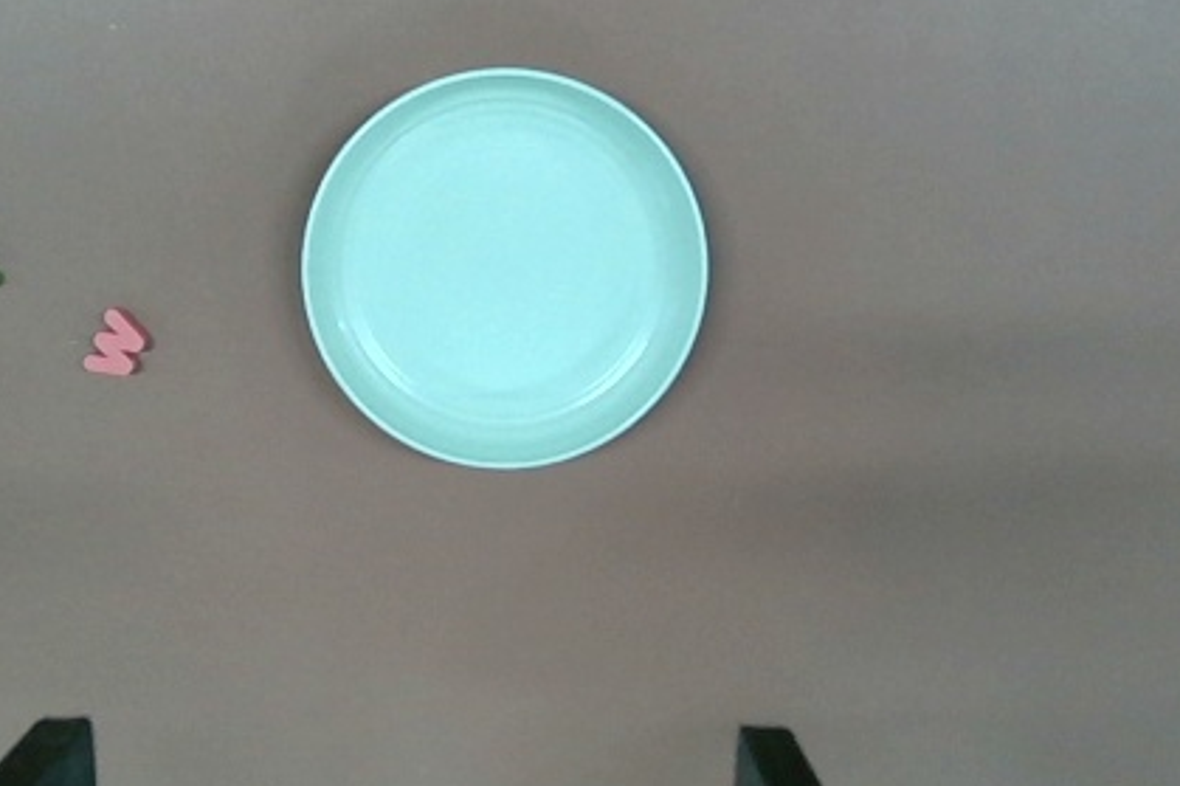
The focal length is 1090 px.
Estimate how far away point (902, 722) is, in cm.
61.9
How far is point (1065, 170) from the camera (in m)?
0.545
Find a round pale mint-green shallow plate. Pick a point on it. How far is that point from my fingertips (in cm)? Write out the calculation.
Where the fingertips would meet: at (425, 750), depth ≈ 16.4 cm
Round pale mint-green shallow plate: at (505, 249), depth ≈ 55.3 cm
Ahead = object depth - fingertip depth = 55.3 - 16.4 = 38.9 cm
Right of the fingertips ≈ 1.5 cm
Down from the fingertips ≈ -11.3 cm
Total distance = √(ahead² + right² + down²) = √(38.9² + 1.5² + (-11.3)²) = 40.5 cm
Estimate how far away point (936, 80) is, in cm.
53.5
